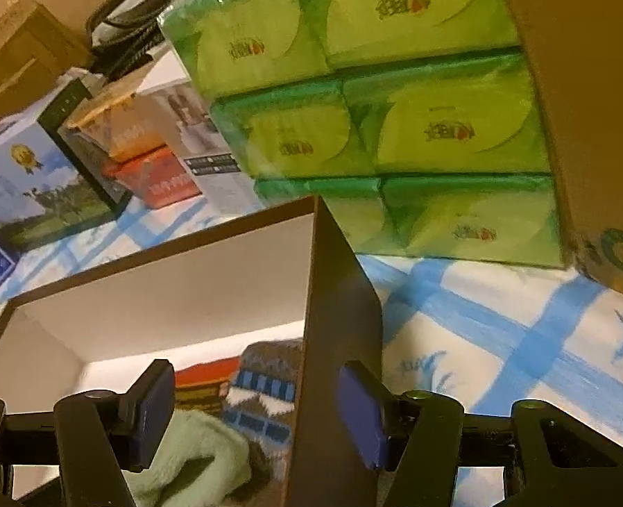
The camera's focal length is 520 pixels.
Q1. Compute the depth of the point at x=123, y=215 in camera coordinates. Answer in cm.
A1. Estimated at 74.1cm.

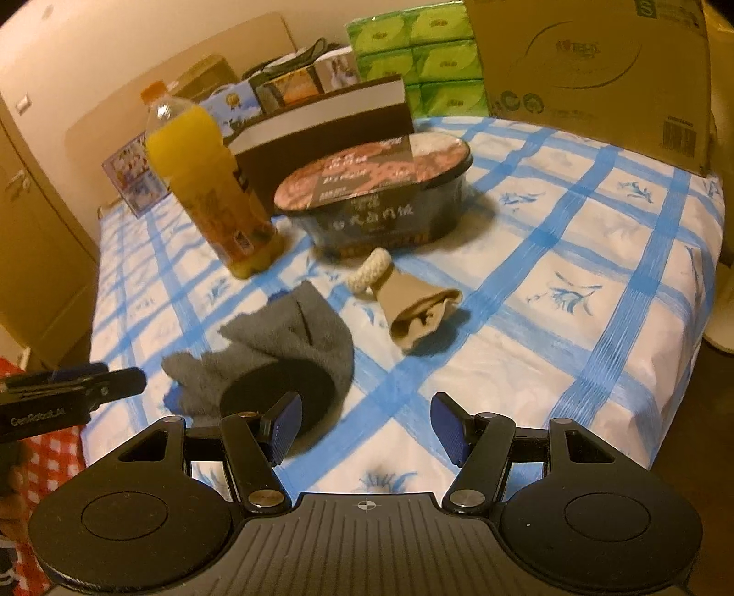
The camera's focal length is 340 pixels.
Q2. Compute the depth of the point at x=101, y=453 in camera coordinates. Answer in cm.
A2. Estimated at 28.9cm.

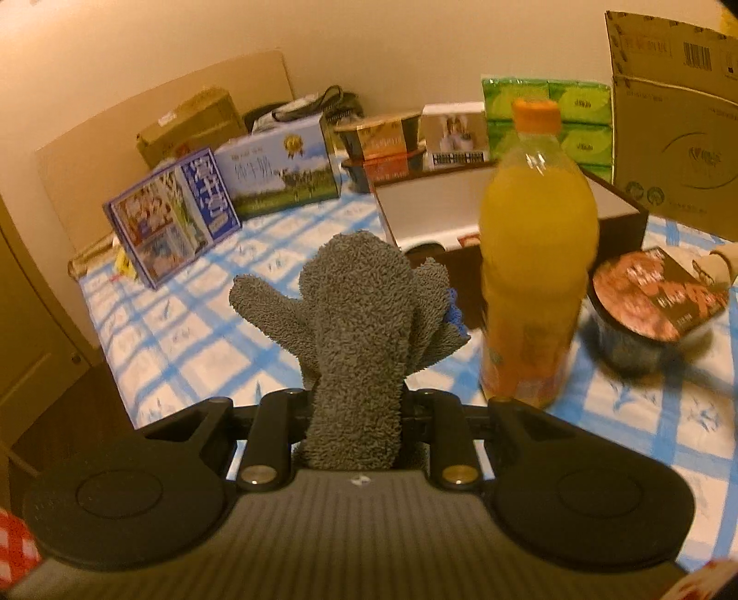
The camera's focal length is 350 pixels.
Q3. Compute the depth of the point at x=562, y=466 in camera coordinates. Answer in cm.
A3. Estimated at 5.4cm.

